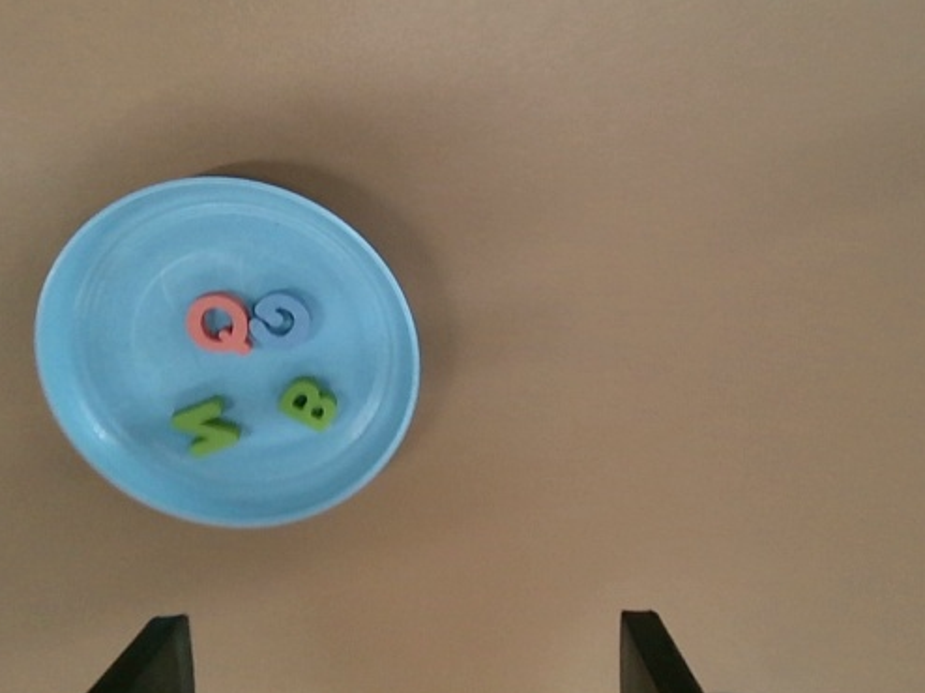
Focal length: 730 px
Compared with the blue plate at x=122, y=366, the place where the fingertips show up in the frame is lower.
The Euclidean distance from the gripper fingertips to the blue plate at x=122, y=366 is 11.5 in.
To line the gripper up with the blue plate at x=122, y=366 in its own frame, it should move 6.6 in to the left and 1.2 in up.
